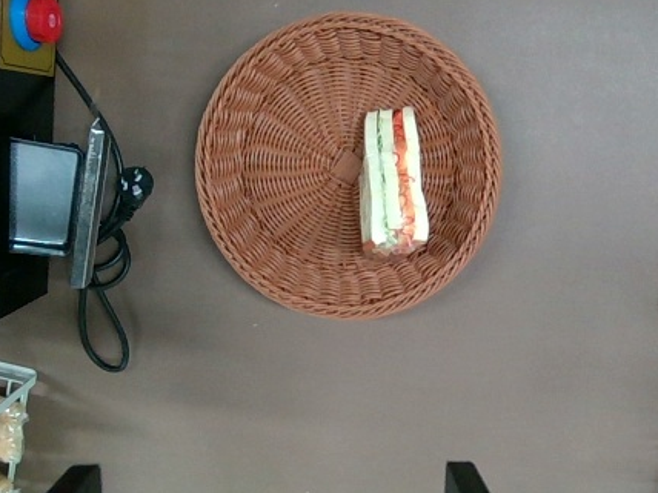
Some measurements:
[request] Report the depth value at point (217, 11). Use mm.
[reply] 594
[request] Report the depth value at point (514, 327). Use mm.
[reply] 644
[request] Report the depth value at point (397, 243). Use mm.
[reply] 506
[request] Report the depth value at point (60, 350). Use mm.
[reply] 675
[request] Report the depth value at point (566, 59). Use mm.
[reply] 586
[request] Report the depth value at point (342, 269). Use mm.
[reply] 617
